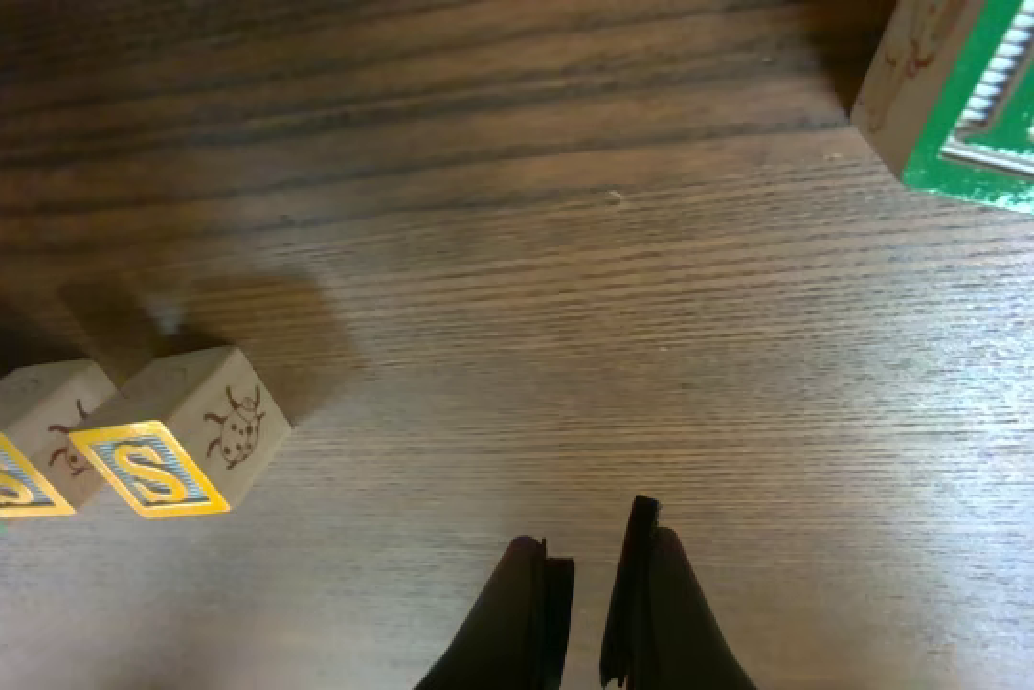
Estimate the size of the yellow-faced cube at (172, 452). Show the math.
Actual span: about 4.3 cm
Edge pixels: (123, 497), (255, 377)
Span in the image = sqrt((255 - 123)^2 + (497 - 377)^2) = 178 px
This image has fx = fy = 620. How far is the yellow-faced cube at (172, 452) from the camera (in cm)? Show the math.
Distance = focal length * actual span / span in the image = 620 * 4.3 / 178 = 15.0 cm
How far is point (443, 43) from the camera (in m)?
0.113
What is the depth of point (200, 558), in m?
0.225
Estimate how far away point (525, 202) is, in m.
0.128
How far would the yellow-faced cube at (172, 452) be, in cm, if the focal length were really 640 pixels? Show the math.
Distance = focal length * actual span / span in the image = 640 * 4.3 / 178 = 15.5 cm
